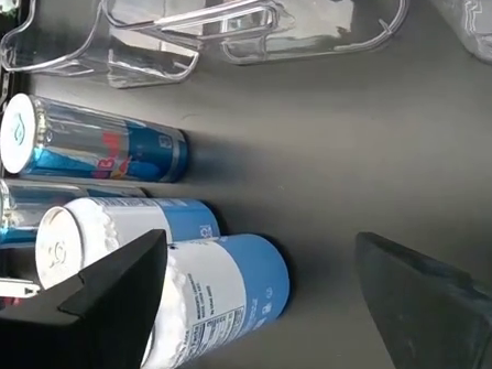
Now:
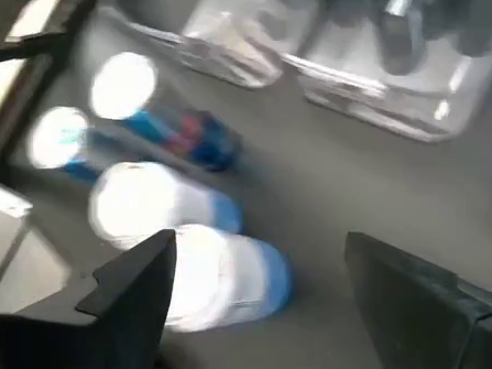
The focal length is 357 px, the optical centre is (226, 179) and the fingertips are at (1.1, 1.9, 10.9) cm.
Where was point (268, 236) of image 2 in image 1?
[251, 226]
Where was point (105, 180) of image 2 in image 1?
[38, 236]
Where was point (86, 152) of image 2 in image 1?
[13, 215]
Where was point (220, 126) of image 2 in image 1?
[158, 130]
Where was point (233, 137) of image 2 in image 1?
[178, 136]
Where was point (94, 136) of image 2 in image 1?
[12, 195]
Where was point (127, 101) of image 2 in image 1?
[23, 145]
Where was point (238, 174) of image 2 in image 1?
[200, 172]
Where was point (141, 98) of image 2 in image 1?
[31, 136]
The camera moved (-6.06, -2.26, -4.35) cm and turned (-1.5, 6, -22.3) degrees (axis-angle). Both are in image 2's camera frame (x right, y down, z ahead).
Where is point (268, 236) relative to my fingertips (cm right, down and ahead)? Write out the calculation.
In image 1: (251, 226)
Lens distortion: small
Corrected for the turn = (251, 226) rotated by (1.5, -6, 22.3) degrees = (197, 216)
Parallax in x = 197 − 268 = -71 px
Pixels from centre = 197 − 226 = -29 px
Depth = (focal length × move right − pixels from centre × move ahead) / parallax = (357 × (-6.06) − (-29) × (-4.35)) / (-71) = (-2163.42 − 126.15) / (-71) = -2289.57 / (-71) = 32.2 cm
Right of the camera = (x − centre x) × depth / focal length = (268 − 226) × 32.2 / 357 = 3.8 cm
Down from the camera = (y − centre y) × depth / focal length = (236 − 179) × 32.2 / 357 = 5.1 cm
Offset = (right, down, depth) − fingertips = (3.8, 5.1, 32.2) − (1.1, 1.9, 10.9) = (2.7, 3.2, 21.3) cm
Between the fingers? no
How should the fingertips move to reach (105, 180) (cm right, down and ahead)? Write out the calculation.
In image 1: (38, 236)
Lens distortion: small
Corrected for the turn = (38, 236) rotated by (1.5, -6, 22.3) degrees = (-18, 142)
Parallax in x = -18 − 105 = -123 px
Pixels from centre = -18 − 226 = -244 px
Depth = (focal length × move right − pixels from centre × move ahead) / parallax = (357 × (-6.06) − (-244) × (-4.35)) / (-123) = (-2163.42 − 1061.4) / (-123) = -3224.82 / (-123) = 26.2 cm
Right of the camera = (x − centre x) × depth / focal length = (105 − 226) × 26.2 / 357 = -8.9 cm
Down from the camera = (y − centre y) × depth / focal length = (180 − 179) × 26.2 / 357 = 0.1 cm
Offset = (right, down, depth) − fingertips = (-8.9, 0.1, 26.2) − (1.1, 1.9, 10.9) = (-10.0, -1.8, 15.3) cm
Between the fingers? no
